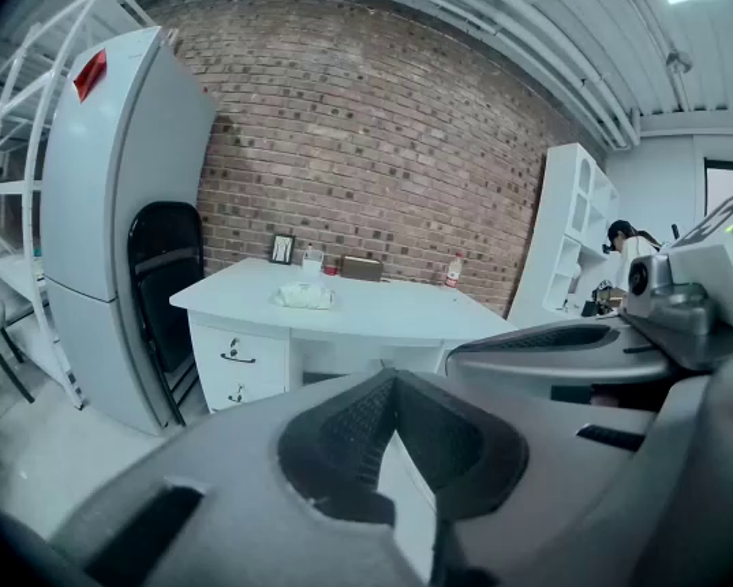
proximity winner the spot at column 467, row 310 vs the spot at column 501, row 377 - the spot at column 501, row 377
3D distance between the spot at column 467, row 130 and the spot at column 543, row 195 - 74.8cm
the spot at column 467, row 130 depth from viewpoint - 91.5cm
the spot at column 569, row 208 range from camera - 87.2cm
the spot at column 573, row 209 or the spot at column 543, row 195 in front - the spot at column 573, row 209
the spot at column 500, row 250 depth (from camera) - 123.1cm
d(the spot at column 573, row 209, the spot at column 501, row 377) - 161.6cm
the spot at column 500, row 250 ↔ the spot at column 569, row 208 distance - 56.2cm
